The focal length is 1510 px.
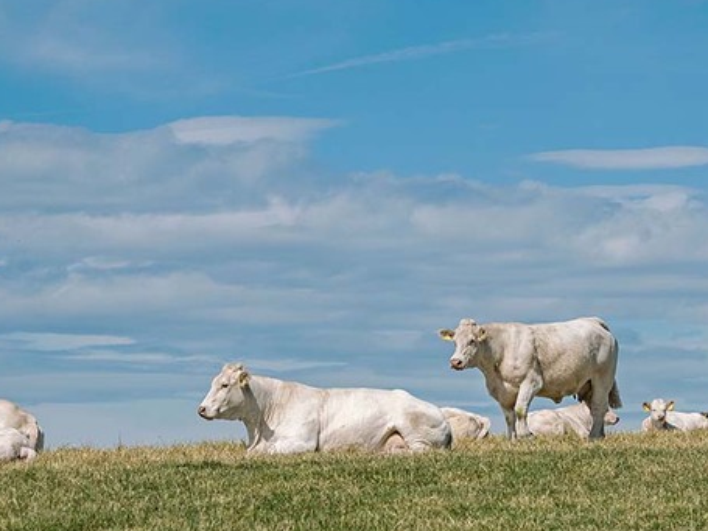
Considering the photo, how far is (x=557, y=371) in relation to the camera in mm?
28613

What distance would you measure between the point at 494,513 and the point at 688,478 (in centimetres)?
362

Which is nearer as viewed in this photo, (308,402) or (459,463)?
(459,463)

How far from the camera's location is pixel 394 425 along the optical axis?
76.6 ft

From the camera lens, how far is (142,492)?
1671 cm

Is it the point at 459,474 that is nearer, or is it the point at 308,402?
the point at 459,474

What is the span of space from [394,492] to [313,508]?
122 centimetres

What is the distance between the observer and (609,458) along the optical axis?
19798mm

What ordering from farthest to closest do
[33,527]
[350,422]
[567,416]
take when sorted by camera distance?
1. [567,416]
2. [350,422]
3. [33,527]

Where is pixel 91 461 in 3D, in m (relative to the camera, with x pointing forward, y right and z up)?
(21.88, -3.79, -2.83)

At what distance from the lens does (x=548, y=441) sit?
25.5 meters

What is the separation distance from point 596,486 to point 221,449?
31.4 feet

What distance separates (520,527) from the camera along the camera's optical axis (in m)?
14.0

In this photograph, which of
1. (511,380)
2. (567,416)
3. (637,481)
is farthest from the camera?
(567,416)

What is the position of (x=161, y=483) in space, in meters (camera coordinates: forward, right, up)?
(17.43, -2.21, -2.50)

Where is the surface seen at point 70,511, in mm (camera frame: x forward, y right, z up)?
(15354, -2860, -2484)

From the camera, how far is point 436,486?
55.1 ft

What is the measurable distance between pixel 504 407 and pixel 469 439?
1.36 meters

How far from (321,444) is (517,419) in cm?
584

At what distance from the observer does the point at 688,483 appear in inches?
671

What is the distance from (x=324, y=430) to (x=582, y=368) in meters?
7.24

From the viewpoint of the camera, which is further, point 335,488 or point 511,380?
point 511,380

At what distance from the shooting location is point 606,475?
17.7 meters
